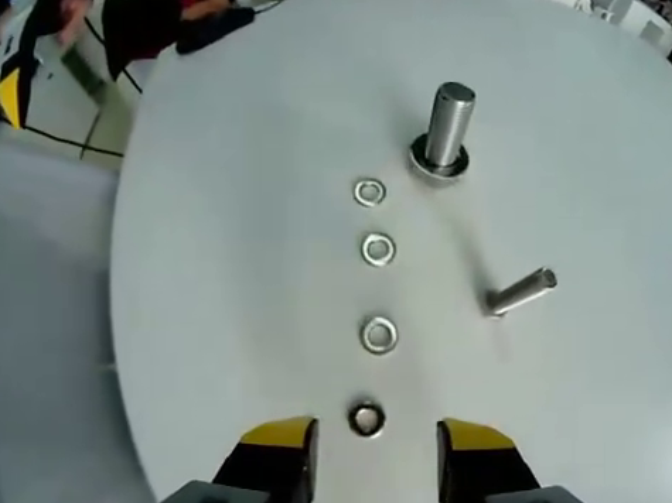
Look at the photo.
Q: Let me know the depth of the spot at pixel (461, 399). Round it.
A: Roughly 13 centimeters from the viewpoint.
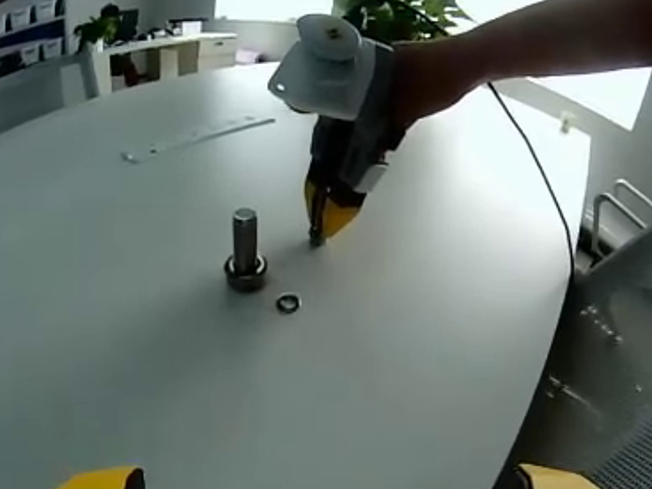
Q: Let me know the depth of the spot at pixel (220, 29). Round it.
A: Roughly 376 centimeters from the viewpoint.
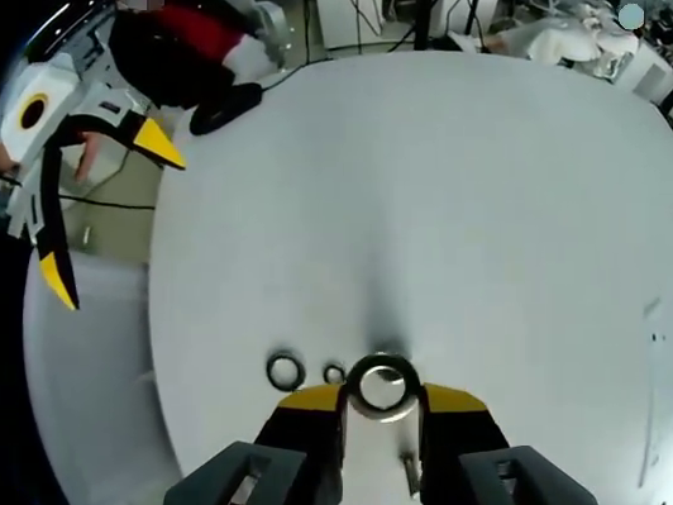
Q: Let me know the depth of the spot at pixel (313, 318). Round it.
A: Roughly 21 centimeters from the viewpoint.
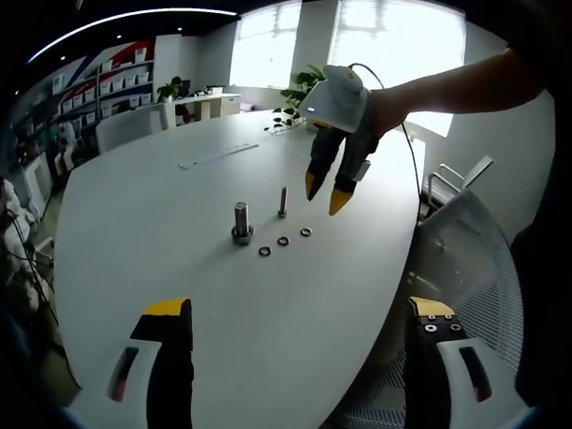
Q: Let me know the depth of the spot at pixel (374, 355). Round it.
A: Roughly 18 centimeters from the viewpoint.
